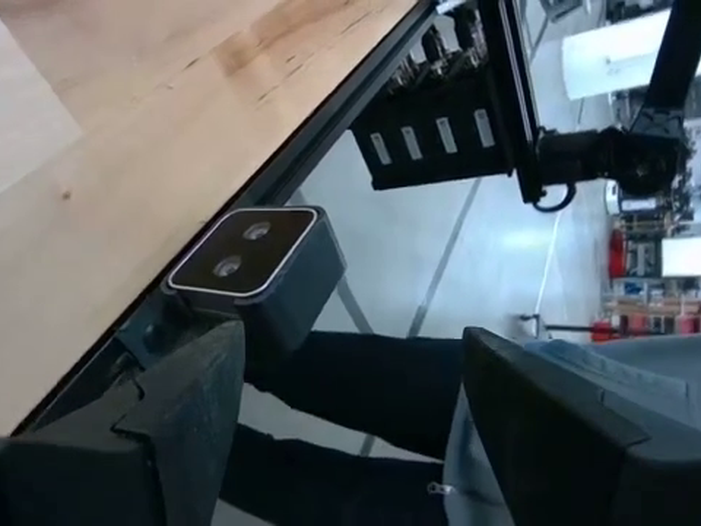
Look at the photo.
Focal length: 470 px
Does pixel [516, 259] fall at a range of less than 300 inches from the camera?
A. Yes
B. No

A

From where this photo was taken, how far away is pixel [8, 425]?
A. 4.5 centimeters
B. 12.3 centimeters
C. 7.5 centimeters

B

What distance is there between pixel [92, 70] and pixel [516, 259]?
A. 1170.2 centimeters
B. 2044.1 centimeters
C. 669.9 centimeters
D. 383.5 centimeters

D

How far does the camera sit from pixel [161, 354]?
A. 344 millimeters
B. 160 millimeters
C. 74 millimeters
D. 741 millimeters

B

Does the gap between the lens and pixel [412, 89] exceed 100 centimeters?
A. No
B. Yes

A

